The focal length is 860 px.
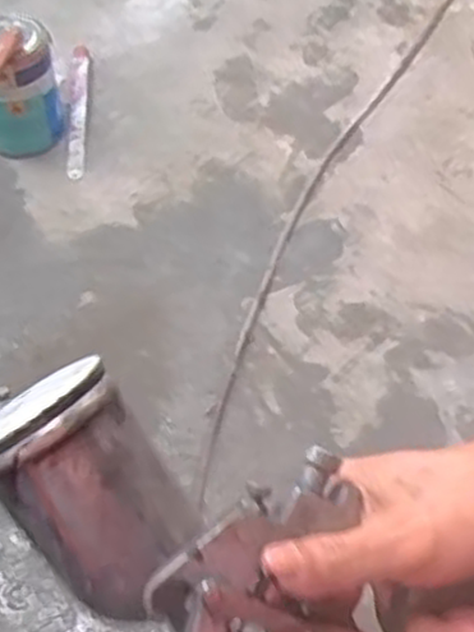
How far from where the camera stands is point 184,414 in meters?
1.36

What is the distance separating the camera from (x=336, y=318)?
148.6 centimetres

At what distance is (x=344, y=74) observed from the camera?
6.265 feet

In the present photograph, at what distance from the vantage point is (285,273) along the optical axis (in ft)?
5.12

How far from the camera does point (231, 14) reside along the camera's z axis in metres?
2.05

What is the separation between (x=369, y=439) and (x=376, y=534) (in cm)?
99.7

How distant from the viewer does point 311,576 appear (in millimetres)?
338

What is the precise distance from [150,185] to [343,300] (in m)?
0.46

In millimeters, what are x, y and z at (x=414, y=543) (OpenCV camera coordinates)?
(71, 91, 342)

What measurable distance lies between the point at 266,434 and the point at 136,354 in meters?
0.26

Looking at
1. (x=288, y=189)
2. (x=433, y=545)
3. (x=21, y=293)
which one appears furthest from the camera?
(x=288, y=189)

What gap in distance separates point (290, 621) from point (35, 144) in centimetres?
152.9

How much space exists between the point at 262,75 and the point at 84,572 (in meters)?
1.67

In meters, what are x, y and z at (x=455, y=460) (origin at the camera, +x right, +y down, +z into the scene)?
(0.091, 0.061, 0.366)

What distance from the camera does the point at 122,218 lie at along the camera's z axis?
1.64 m

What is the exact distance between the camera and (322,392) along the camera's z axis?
139.2cm

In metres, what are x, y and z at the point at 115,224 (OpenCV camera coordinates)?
(-0.226, -0.167, 1.626)

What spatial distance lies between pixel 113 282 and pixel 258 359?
0.976 ft

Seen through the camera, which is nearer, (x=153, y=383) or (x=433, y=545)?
(x=433, y=545)

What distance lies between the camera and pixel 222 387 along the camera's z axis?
4.583 feet

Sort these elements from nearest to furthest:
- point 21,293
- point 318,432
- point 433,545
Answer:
point 433,545 < point 318,432 < point 21,293

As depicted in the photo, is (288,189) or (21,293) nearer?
(21,293)
